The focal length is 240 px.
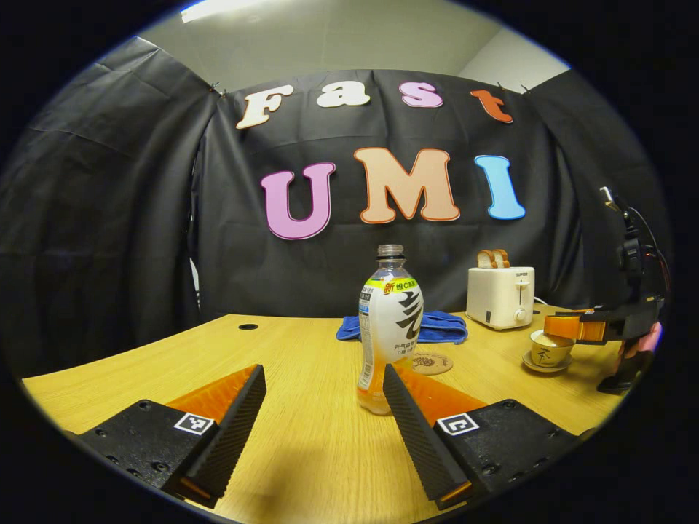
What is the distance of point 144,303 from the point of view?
512 millimetres

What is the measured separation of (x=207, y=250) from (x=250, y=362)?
51.6cm

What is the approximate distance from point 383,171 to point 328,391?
0.76 metres

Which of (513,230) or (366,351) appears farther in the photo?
(513,230)

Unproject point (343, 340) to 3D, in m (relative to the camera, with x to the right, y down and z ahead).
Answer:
(-0.011, 0.195, 0.485)

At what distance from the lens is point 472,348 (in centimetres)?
38.3

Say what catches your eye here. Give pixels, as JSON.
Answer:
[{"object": "water bottle", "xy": [389, 327]}]

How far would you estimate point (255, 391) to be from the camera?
0.11 metres

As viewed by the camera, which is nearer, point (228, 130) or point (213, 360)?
point (213, 360)

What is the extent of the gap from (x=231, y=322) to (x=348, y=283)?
40.1 centimetres

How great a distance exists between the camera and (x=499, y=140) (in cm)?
75.6

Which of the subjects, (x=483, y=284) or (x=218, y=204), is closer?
(x=483, y=284)

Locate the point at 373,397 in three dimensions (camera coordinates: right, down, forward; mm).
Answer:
(28, 156, 199)

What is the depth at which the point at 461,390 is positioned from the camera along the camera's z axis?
23.7cm

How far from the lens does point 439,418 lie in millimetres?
77

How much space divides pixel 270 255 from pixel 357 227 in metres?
0.32

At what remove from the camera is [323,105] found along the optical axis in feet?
2.70

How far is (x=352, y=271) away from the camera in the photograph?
0.77m
